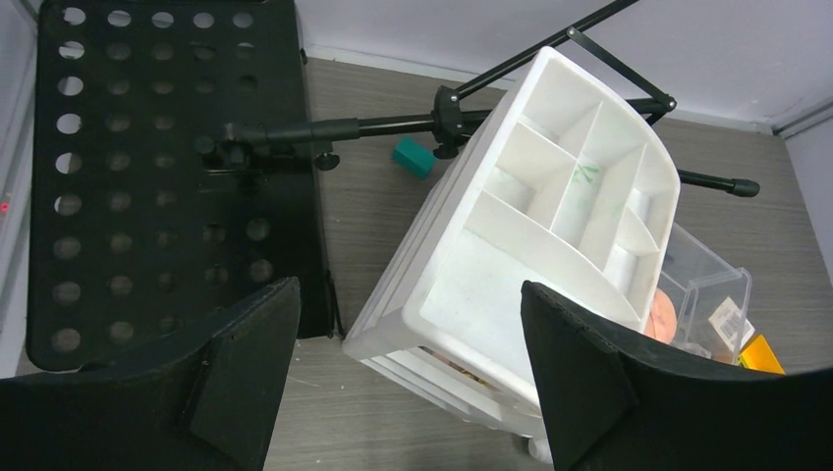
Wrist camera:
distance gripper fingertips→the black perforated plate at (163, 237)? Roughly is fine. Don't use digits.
fifteen inches
